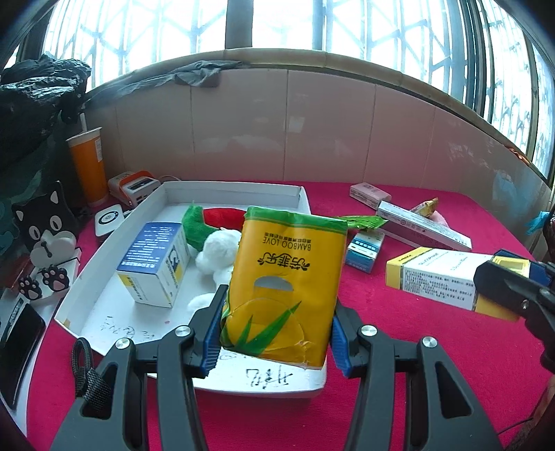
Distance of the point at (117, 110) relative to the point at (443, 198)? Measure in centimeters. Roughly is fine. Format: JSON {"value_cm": 84}
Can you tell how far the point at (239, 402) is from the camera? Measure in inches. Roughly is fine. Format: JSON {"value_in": 5}
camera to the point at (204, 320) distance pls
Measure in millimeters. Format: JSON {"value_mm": 82}
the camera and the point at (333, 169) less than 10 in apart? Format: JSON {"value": false}
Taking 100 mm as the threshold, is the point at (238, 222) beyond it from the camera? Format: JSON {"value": true}
